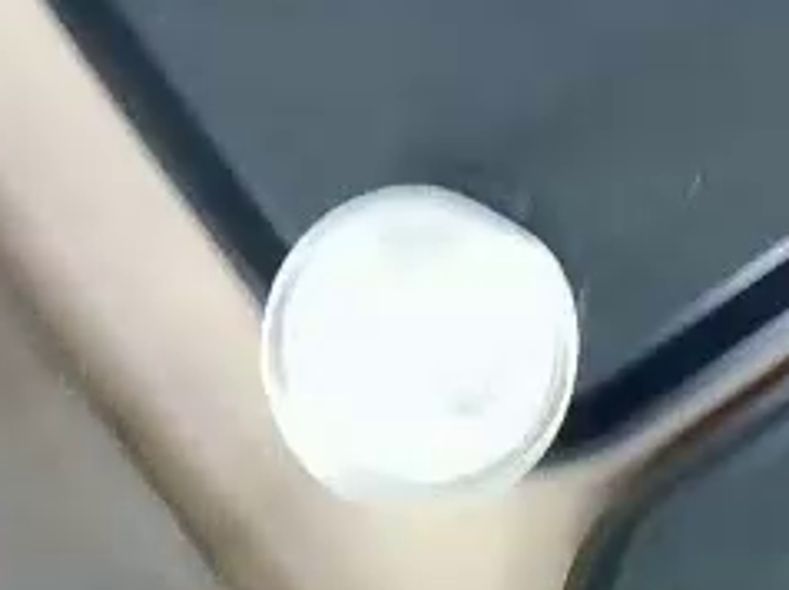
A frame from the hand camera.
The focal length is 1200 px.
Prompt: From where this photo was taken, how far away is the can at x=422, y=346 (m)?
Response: About 0.191 m.

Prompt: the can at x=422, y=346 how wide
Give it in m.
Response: About 0.051 m.

